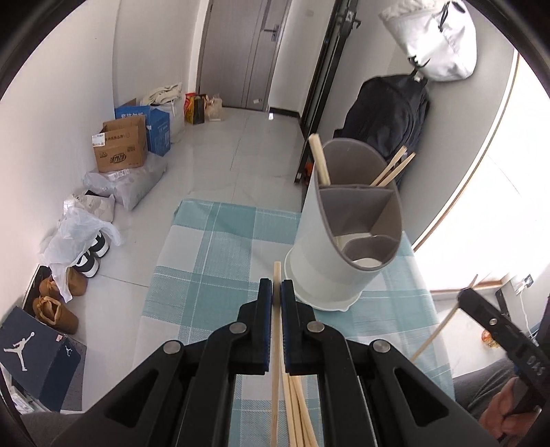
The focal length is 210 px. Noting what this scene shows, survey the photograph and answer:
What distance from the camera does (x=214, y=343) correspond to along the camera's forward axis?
0.07 meters

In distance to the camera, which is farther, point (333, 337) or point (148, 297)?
point (148, 297)

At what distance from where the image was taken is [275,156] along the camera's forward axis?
137.7cm

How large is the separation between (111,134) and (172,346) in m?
1.03

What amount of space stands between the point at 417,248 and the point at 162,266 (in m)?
0.56

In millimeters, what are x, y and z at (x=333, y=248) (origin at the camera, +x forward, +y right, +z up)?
(172, 50, -12)

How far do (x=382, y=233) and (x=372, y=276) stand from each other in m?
0.06

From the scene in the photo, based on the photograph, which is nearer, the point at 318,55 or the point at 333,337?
the point at 333,337

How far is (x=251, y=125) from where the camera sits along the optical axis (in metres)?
1.73

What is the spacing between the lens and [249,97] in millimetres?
1992

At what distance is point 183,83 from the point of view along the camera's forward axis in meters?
1.59

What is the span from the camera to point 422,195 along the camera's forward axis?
422mm

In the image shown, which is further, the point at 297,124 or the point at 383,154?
the point at 297,124

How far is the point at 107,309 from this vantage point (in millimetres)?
508

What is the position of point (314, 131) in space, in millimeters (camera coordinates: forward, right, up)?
(941, 194, 509)

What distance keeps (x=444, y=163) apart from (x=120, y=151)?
118.3cm

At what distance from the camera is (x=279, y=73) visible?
5.817ft
